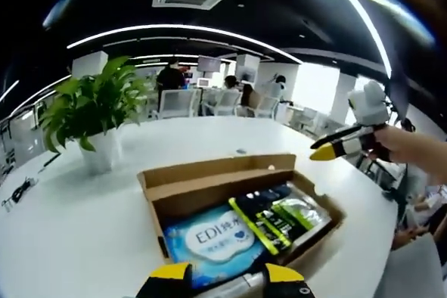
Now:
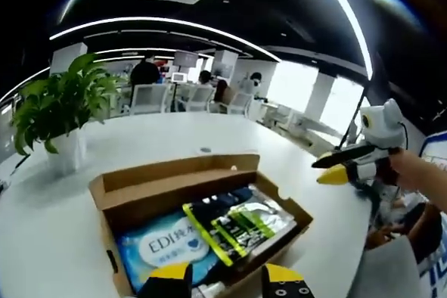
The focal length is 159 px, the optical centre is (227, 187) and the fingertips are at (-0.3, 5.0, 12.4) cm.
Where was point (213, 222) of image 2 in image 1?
[258, 215]
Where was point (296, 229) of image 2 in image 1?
[331, 224]
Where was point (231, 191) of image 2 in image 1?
[272, 188]
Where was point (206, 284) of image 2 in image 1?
[250, 272]
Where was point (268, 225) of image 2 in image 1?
[307, 219]
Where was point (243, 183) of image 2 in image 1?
[282, 181]
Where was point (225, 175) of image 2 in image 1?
[265, 173]
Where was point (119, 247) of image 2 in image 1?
[166, 238]
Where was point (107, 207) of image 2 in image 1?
[156, 199]
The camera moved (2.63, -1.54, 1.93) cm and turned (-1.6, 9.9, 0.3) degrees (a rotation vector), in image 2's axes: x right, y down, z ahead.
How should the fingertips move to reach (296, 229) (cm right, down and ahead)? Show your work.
Same point in image 1: (331, 224)
Lens distortion: too large to triangulate
Depth by eye: about 26.1 cm
Right of the camera: about 12.4 cm
Down from the camera: about 7.5 cm
From the fingertips = (right, down, depth) - fingertips = (12.4, 7.5, 26.1) - (-0.3, 5.0, 12.4) = (12.7, 2.5, 13.7) cm
Between the fingers? no
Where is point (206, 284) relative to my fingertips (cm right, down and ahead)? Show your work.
Same point in image 1: (250, 272)
Lens distortion: too large to triangulate
Depth by eye: about 18.1 cm
Right of the camera: about -2.8 cm
Down from the camera: about 12.6 cm
From the fingertips = (right, down, depth) - fingertips = (-2.8, 12.6, 18.1) - (-0.3, 5.0, 12.4) = (-2.5, 7.6, 5.7) cm
Between the fingers? no
